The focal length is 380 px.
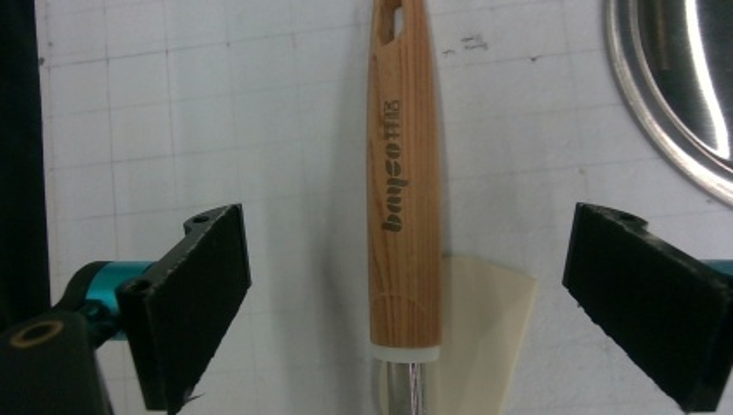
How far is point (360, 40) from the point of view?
133 millimetres

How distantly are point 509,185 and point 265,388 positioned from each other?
4.28 inches

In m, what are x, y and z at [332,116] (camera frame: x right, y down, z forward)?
(-0.012, -0.032, 0.133)

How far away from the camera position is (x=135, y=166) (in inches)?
5.39

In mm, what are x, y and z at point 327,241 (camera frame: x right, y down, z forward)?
(-13, 12, 131)

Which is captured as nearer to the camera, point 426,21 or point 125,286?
point 125,286

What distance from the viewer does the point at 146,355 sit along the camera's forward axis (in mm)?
61

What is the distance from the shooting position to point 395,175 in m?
0.11

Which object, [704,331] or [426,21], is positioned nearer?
[704,331]

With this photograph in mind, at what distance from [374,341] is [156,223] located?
8.9 centimetres

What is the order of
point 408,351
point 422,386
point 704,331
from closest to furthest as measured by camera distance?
point 704,331
point 408,351
point 422,386

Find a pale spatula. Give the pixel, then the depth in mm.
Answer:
(476, 319), 124 mm

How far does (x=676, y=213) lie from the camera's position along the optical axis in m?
0.12

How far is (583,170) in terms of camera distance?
0.413ft

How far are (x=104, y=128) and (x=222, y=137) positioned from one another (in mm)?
46

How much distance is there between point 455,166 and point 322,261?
56mm

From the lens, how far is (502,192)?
0.13m

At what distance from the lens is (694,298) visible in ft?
0.20
